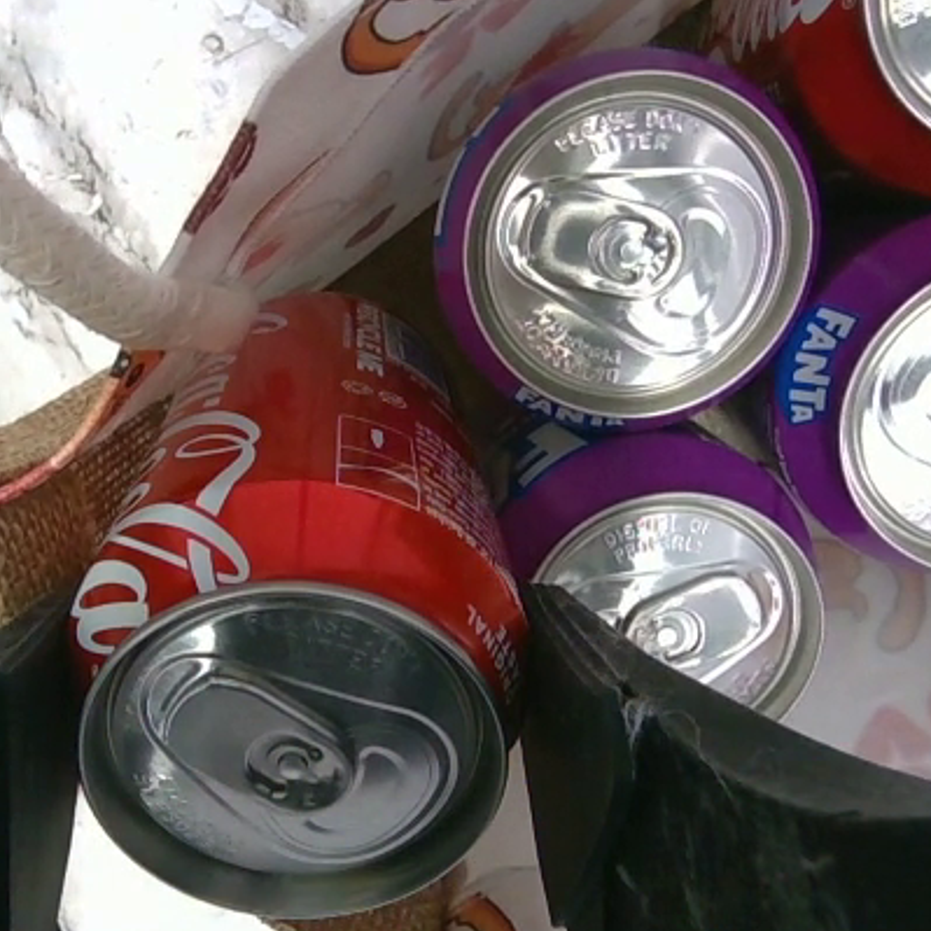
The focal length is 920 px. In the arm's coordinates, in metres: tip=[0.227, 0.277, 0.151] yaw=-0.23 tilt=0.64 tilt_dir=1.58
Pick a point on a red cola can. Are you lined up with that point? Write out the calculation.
Red cola can: at (302, 626)
Going straight down, the gripper lands at: (307, 597)
Offset right in the picture: about 0.007 m
Offset up in the picture: about 0.013 m, ignoring height (the point only appears below the landing spot because of the viewpoint)
Picture right, in the arm's axes = (cos(yaw), sin(yaw)) = (cos(-0.23), sin(-0.23)) = (0.974, -0.228)
Picture up, in the arm's axes = (-sin(yaw), cos(yaw)) = (0.228, 0.974)
Move = offset right * picture right + offset up * picture up = 0.007 * (0.974, -0.228) + 0.013 * (0.228, 0.974) = (0.010, 0.011) m
Target = tip + move = (0.227, 0.277) + (0.010, 0.011) = (0.237, 0.288) m
Distance to move = sqrt(0.010^2 + 0.011^2) = 0.015 m
Lined up (within 0.02 m)? 0.015 < 0.02, so yes
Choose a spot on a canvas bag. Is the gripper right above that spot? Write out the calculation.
Canvas bag: at (332, 166)
Going straight down, the gripper lands at: (307, 597)
Offset right in the picture: about 0.001 m
Offset up in the picture: about 0.067 m
Picture right, in the arm's axes = (cos(yaw), sin(yaw)) = (cos(-0.23), sin(-0.23)) = (0.974, -0.228)
Picture up, in the arm's axes = (-sin(yaw), cos(yaw)) = (0.228, 0.974)
Move = offset right * picture right + offset up * picture up = 0.001 * (0.974, -0.228) + 0.067 * (0.228, 0.974) = (0.016, 0.065) m
Target = tip + move = (0.227, 0.277) + (0.016, 0.065) = (0.243, 0.342) m
Distance to move = sqrt(0.016^2 + 0.065^2) = 0.067 m
Lined up (within 0.02 m)? 0.067 >= 0.02, so no
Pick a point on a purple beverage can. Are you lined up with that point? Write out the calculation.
Purple beverage can: at (628, 234)
Going straight down, the gripper lands at: (307, 597)
Offset right in the picture: about 0.048 m
Offset up in the picture: about 0.057 m
Picture right, in the arm's axes = (cos(yaw), sin(yaw)) = (cos(-0.23), sin(-0.23)) = (0.974, -0.228)
Picture up, in the arm's axes = (-sin(yaw), cos(yaw)) = (0.228, 0.974)
Move = offset right * picture right + offset up * picture up = 0.048 * (0.974, -0.228) + 0.057 * (0.228, 0.974) = (0.060, 0.045) m
Target = tip + move = (0.227, 0.277) + (0.060, 0.045) = (0.287, 0.322) m
Distance to move = sqrt(0.060^2 + 0.045^2) = 0.075 m
Lined up (within 0.02 m)? 0.075 >= 0.02, so no
